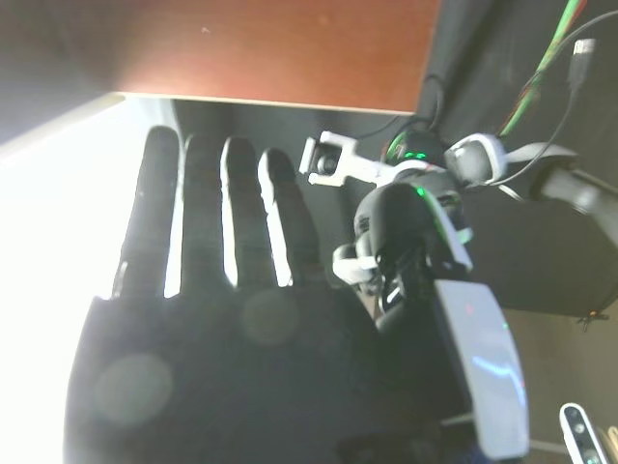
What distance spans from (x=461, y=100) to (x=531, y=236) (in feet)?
1.485

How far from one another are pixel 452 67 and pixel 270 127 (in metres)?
0.397

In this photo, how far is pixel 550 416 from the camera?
4.745 feet

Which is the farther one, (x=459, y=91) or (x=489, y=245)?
(x=489, y=245)

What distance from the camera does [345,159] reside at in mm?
331

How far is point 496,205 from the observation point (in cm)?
79.9

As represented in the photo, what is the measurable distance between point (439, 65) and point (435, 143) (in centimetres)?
37.6

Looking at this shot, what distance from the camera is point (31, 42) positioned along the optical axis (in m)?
0.189

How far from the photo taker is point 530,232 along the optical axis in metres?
0.836

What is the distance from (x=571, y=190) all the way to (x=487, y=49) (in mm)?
335

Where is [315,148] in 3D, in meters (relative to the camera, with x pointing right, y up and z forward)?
(0.005, 0.106, 0.323)

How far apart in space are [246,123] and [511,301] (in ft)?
3.262

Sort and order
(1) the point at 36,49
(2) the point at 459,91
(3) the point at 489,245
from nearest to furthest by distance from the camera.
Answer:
(1) the point at 36,49, (2) the point at 459,91, (3) the point at 489,245

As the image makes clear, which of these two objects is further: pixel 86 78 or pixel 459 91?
pixel 459 91

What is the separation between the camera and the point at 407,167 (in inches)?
12.72

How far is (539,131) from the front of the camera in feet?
2.242

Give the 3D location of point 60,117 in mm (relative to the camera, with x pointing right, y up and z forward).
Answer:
(-186, 98, 219)

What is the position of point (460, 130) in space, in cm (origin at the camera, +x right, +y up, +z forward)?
(34.6, 27.6, 70.0)

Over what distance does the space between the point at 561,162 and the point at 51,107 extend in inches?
24.27

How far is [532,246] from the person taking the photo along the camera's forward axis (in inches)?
33.92

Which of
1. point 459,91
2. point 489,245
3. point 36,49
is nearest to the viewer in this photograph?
point 36,49

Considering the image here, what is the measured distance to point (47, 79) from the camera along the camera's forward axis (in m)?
0.204
